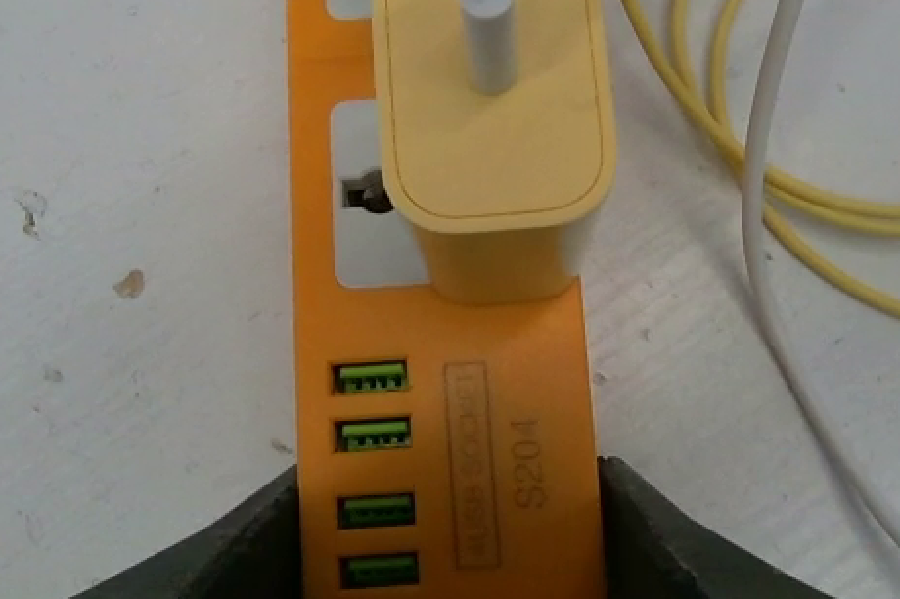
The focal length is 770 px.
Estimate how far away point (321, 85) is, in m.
0.132
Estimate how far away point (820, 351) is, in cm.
15.7
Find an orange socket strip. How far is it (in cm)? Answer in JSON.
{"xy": [501, 549], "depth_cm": 12.1}
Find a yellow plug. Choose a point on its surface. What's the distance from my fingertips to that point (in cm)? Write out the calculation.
Where the fingertips would meet: pixel (461, 471), depth ~ 14.8 cm
Yellow plug: pixel (497, 181), depth ~ 8.8 cm
Forward = object depth - fingertip depth = 8.8 - 14.8 = -6.0 cm
Right of the fingertips ~ 0.7 cm
Down from the fingertips ~ -4.3 cm
Distance = sqrt(forward**2 + right**2 + down**2) = sqrt((-6.0)**2 + 0.7**2 + (-4.3)**2) = 7.4 cm
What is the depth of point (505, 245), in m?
0.094
